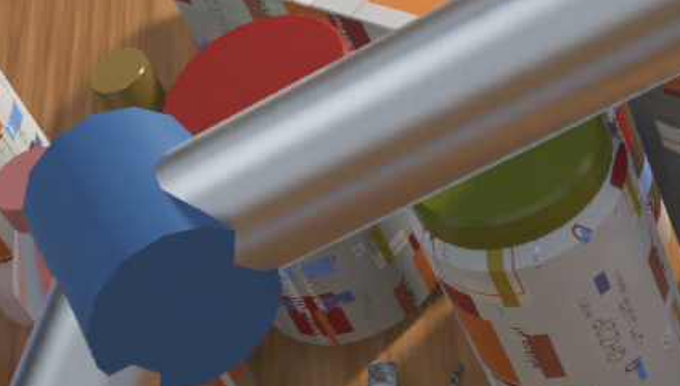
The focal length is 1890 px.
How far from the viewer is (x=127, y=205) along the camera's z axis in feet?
1.580

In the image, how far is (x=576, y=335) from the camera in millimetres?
617

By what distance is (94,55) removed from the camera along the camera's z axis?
945 mm

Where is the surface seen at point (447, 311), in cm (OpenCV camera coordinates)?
(4.2, 4.7, 74.7)

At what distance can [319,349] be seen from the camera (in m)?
0.758

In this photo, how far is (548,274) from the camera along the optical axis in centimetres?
59.5

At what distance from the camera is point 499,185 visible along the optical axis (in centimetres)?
59.1

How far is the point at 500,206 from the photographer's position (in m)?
0.584

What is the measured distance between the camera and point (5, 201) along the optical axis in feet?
2.170

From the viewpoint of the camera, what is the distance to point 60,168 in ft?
1.652
